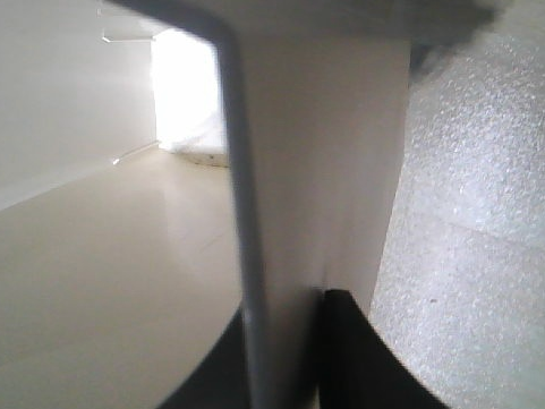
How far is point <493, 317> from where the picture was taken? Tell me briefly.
74.7 cm, roughly.
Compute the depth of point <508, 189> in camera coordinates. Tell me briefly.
Roughly 72.6 cm from the viewpoint.
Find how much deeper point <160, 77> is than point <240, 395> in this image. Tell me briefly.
49.2 cm farther.
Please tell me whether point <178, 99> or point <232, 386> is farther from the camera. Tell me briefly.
Point <178, 99> is further.
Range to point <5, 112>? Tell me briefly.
I'd say 37.3 cm.
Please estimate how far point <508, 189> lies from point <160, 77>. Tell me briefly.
Approximately 46.2 cm.
